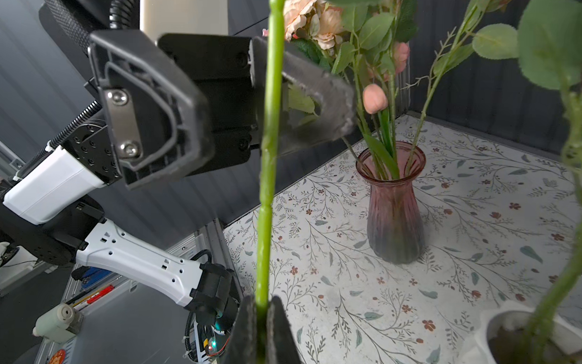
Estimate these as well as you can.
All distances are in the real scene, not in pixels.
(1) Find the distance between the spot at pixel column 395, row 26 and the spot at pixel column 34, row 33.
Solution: approximately 63 centimetres
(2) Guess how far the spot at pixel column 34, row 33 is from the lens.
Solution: approximately 38 centimetres
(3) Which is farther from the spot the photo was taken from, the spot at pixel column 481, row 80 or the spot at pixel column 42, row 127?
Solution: the spot at pixel column 481, row 80
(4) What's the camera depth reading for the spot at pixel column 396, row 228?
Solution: approximately 44 centimetres
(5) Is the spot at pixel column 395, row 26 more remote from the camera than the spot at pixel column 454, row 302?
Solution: nope
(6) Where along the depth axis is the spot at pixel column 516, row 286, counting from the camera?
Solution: approximately 43 centimetres
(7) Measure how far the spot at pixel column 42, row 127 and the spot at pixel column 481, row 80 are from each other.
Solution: approximately 103 centimetres
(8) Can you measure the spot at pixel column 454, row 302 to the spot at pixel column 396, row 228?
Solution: approximately 14 centimetres
